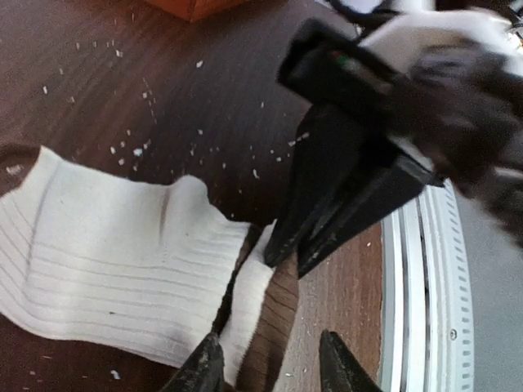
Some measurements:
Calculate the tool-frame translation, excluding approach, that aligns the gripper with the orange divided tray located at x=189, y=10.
left 8.1 cm, up 16.7 cm
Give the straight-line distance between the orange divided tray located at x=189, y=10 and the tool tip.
27.9 cm
